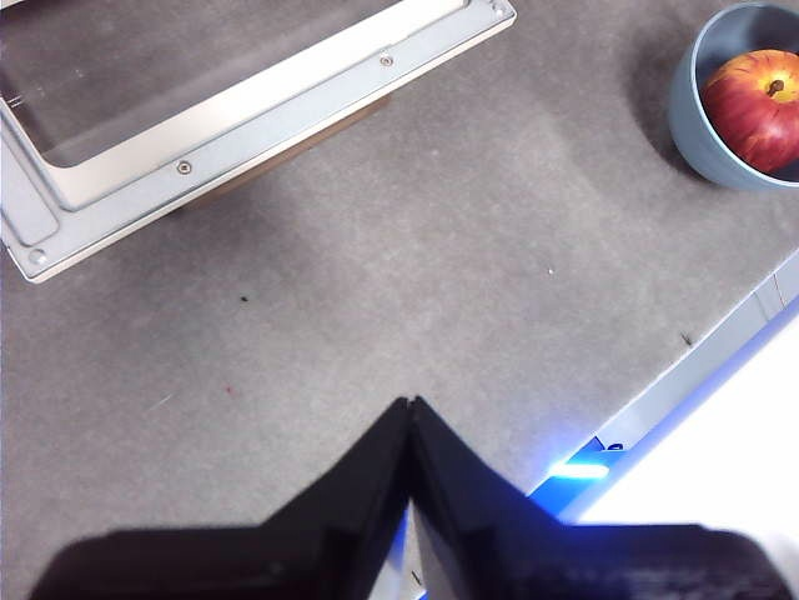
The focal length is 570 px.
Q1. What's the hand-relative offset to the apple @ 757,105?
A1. Right: 212 millimetres, up: 61 millimetres, forward: 263 millimetres

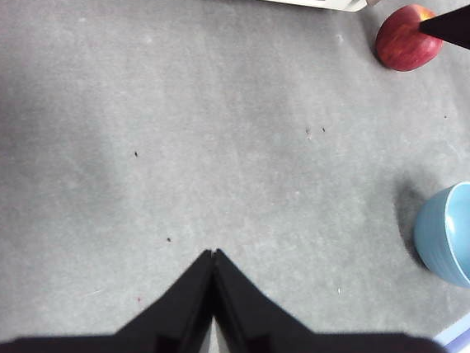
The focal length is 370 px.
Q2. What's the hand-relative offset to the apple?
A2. Right: 228 millimetres, up: 77 millimetres, forward: 374 millimetres

